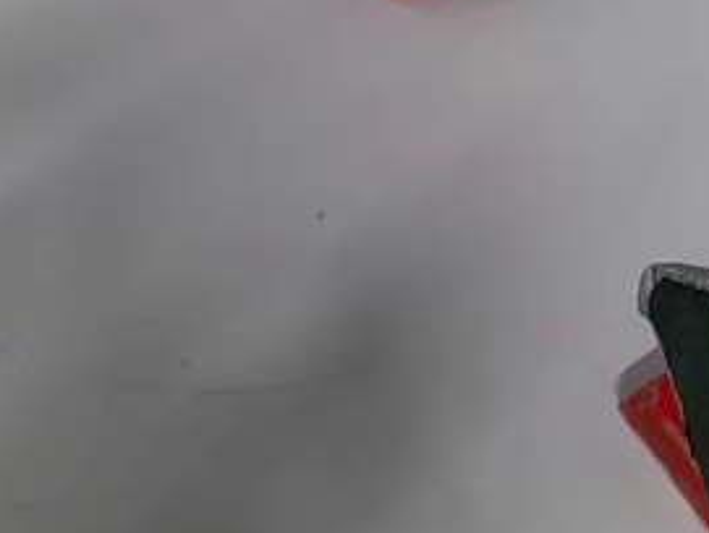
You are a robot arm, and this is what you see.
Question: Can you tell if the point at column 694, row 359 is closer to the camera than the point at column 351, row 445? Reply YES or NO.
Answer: YES

